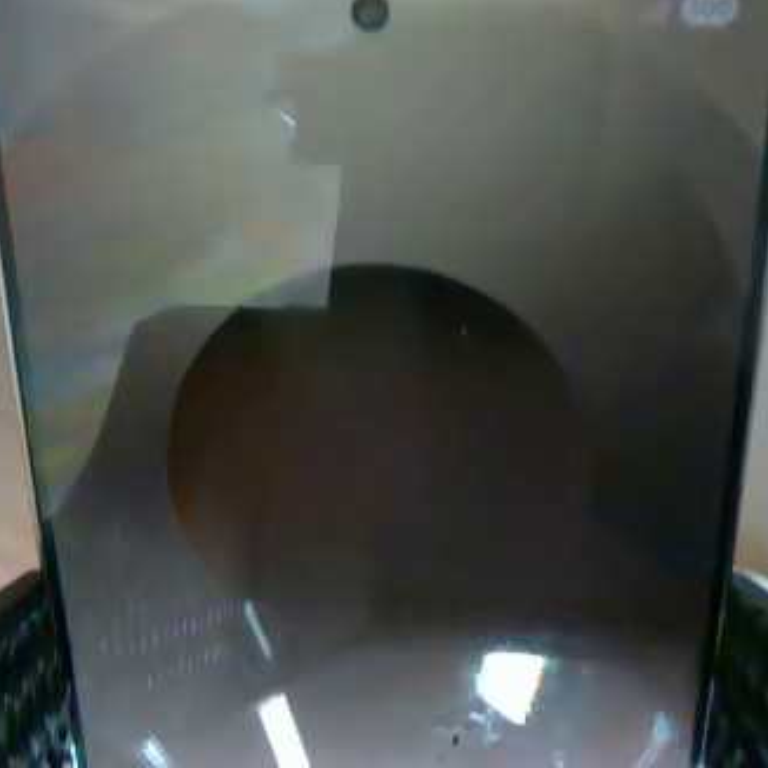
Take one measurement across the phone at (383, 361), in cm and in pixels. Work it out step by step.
Actual size ~ 7.8 cm
Edge pixels: (15, 361), (755, 361)
Apparent size = 755 - 15 = 740 px
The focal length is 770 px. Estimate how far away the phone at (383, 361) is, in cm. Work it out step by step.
Distance from the camera = focal length * actual size / apparent size = 770 * 7.8 / 740 = 8.1 cm
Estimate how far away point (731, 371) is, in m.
0.078
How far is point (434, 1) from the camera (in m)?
0.070
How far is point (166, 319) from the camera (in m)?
0.080
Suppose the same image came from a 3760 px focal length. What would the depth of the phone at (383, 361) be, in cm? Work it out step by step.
Distance from the camera = focal length * actual size / apparent size = 3760 * 7.8 / 740 = 39.6 cm
